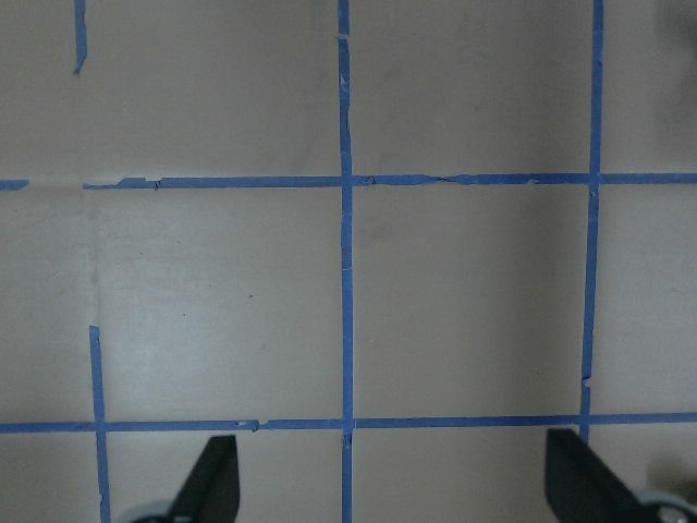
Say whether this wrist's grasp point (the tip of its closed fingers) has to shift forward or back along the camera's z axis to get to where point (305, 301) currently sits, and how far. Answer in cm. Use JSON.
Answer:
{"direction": "forward", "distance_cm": 33.4}

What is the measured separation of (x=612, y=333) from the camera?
0.501 meters

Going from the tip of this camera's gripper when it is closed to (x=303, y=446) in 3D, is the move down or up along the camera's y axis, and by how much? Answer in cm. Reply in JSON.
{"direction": "down", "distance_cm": 12.8}

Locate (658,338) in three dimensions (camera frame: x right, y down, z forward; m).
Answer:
(0.306, 0.076, 0.502)

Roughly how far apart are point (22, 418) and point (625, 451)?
0.609 m

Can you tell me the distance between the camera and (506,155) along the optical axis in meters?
0.482

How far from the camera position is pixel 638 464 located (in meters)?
0.516

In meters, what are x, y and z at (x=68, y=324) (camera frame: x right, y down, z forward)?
(-0.276, 0.061, 0.494)

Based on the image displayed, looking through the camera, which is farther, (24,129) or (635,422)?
(635,422)

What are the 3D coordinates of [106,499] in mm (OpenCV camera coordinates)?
(-249, 242, 513)

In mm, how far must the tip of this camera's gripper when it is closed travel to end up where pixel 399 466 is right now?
385

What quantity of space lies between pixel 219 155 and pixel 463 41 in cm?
25.2

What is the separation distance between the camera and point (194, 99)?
474mm

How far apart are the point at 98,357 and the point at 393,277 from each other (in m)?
0.300

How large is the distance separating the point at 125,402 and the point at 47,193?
0.216 metres

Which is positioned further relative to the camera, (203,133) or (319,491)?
(319,491)

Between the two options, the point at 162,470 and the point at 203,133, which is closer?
the point at 203,133

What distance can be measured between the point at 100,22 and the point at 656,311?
1.962 feet

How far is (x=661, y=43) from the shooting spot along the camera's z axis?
1.551ft

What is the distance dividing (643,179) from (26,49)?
1.949 feet

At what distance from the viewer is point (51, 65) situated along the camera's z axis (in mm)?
469

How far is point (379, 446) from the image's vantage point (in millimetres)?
510

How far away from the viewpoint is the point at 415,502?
517 mm

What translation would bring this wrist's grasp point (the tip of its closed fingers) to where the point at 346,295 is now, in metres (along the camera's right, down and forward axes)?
(-0.016, -0.024, 0.334)

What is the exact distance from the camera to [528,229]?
1.607ft
